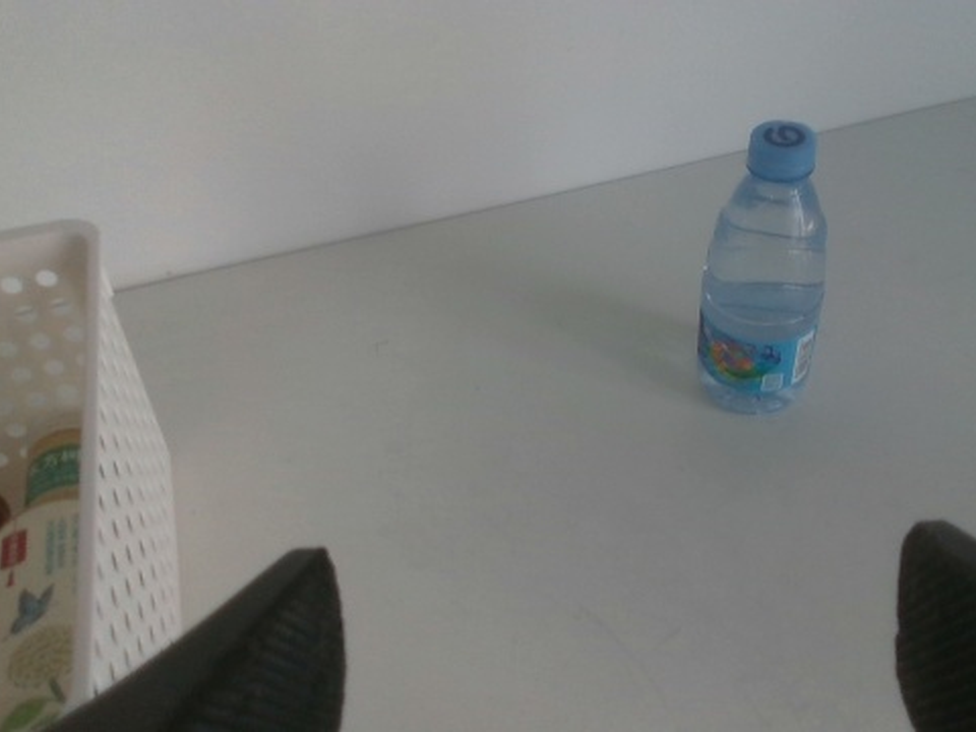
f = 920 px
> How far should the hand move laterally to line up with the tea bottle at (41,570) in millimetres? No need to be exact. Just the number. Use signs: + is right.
-234
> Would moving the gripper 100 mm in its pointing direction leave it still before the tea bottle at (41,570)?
yes
